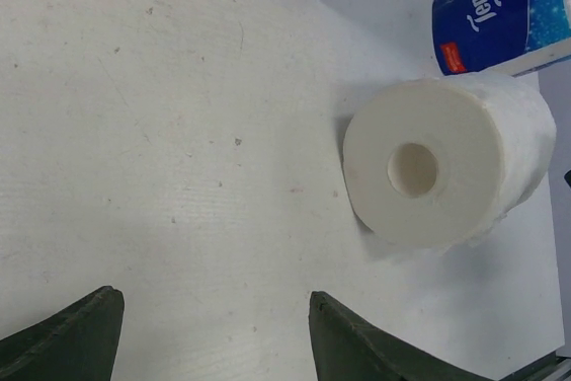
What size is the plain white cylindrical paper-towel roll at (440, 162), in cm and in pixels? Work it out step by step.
Real size ≈ 13.9 cm
Endpoints: (345, 174), (552, 148)
Size in pixels = √((552 − 345)² + (174 − 148)²) = 209 px
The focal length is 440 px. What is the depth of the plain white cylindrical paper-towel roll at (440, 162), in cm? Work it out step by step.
Distance = focal length × real size / size in pixels = 440 × 13.9 / 209 = 29.3 cm
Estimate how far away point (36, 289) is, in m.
0.191
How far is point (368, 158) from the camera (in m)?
0.310
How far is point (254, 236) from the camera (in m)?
0.270
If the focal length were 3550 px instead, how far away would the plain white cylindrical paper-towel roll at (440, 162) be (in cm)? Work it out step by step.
Distance = focal length × real size / size in pixels = 3550 × 13.9 / 209 = 236.1 cm
